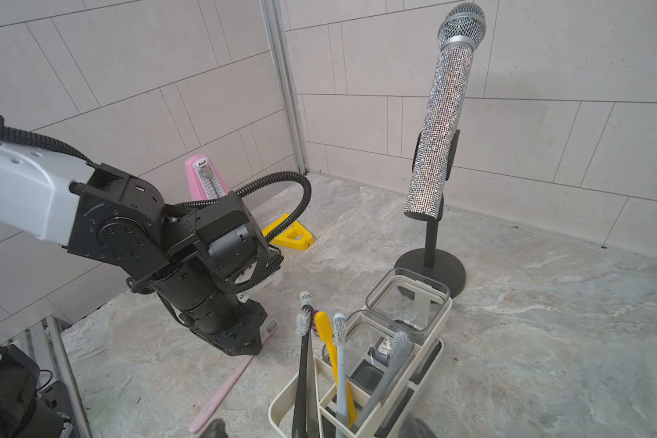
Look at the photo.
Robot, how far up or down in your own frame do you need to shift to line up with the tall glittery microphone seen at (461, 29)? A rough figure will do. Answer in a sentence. In the eye-in-hand camera, the up/down gap between the gripper's aim and the tall glittery microphone seen at (461, 29) is 16cm up.
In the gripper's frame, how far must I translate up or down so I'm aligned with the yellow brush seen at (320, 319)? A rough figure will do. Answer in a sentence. The gripper's vertical error to the yellow brush seen at (320, 319), expressed in its own frame, is 6cm down.
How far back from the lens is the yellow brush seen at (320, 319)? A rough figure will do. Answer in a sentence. Seen from the camera, the yellow brush seen at (320, 319) lies at a depth of 25cm.
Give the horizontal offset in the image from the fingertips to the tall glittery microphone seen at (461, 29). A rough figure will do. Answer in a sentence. In the left-right direction, the tall glittery microphone seen at (461, 29) is displaced from the claw by 16cm to the right.
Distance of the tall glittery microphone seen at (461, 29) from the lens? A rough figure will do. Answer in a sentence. The tall glittery microphone seen at (461, 29) lies at roughly 33cm from the camera.
